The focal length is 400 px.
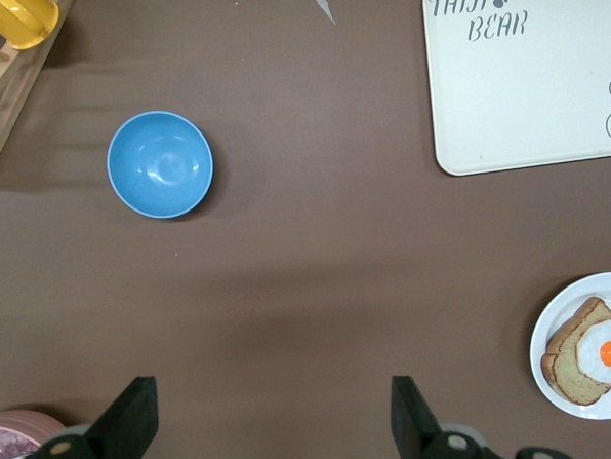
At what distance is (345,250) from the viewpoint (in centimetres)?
57.5

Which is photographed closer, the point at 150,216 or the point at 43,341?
the point at 150,216

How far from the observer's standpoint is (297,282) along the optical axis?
578 millimetres

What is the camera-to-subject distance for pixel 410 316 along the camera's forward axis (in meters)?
0.587

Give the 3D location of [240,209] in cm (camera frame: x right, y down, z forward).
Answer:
(-9.3, -2.8, 56.6)

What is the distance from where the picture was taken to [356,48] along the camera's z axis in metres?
0.547

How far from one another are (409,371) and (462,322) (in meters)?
0.107

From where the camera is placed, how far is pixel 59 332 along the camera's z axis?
578 mm

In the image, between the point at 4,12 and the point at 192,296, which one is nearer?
the point at 4,12

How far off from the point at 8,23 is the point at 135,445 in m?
0.527

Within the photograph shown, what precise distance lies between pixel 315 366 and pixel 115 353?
11.76 inches

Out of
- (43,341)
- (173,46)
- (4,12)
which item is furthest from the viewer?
(43,341)

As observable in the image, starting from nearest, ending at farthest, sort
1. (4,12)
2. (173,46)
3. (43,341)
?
(4,12), (173,46), (43,341)

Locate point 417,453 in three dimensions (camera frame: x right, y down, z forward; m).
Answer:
(0.032, 0.065, 0.114)

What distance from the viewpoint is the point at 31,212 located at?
560 mm

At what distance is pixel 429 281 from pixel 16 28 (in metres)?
0.615

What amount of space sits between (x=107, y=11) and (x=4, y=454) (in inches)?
24.50

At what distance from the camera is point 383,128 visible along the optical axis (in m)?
0.559

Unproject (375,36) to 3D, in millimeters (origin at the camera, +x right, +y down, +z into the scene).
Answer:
(96, -264, 546)

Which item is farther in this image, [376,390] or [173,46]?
[376,390]

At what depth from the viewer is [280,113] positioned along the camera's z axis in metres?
0.554

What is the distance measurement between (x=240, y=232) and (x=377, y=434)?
373mm

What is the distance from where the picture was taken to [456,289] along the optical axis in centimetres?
58.4
